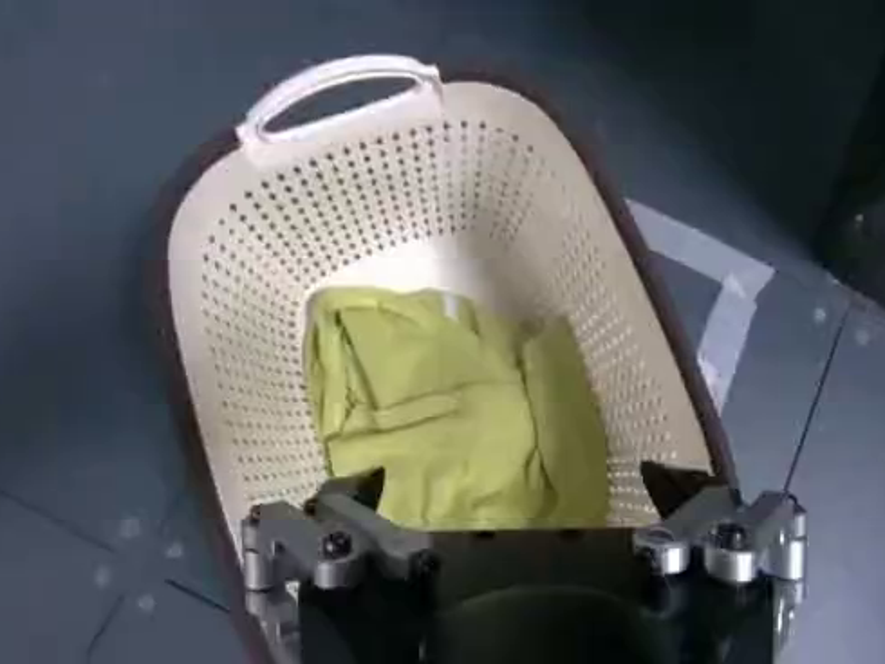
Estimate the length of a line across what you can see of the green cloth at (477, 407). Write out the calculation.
True size ≈ 26.8 cm
Edge pixels: (311, 407), (598, 407)
Apparent size = 598 − 311 = 287 px
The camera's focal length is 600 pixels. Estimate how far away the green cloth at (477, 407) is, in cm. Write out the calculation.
Distance from the camera = focal length × true size ÷ apparent size = 600 × 26.8 ÷ 287 = 56.0 cm
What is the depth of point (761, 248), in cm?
64.7
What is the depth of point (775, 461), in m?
0.59
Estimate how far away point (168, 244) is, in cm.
39.4
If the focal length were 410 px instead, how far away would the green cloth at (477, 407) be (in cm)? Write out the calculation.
Distance from the camera = focal length × true size ÷ apparent size = 410 × 26.8 ÷ 287 = 38.3 cm
